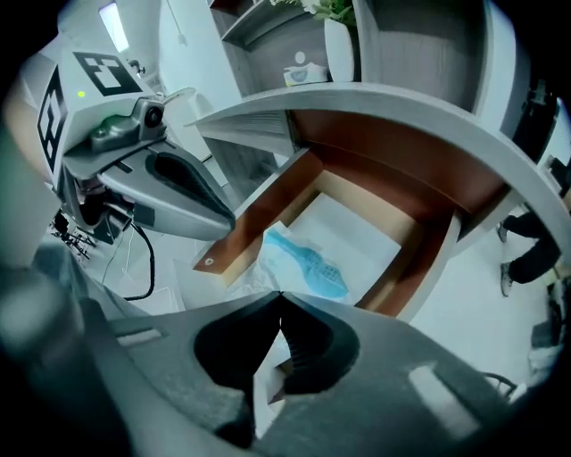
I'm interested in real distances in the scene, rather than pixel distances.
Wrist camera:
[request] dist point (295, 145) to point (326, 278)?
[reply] 15.9 cm
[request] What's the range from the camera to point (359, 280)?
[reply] 12.2 cm
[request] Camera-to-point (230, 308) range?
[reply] 7.0 cm
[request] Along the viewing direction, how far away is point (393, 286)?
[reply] 11.3 cm
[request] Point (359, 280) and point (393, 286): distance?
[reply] 4.0 cm
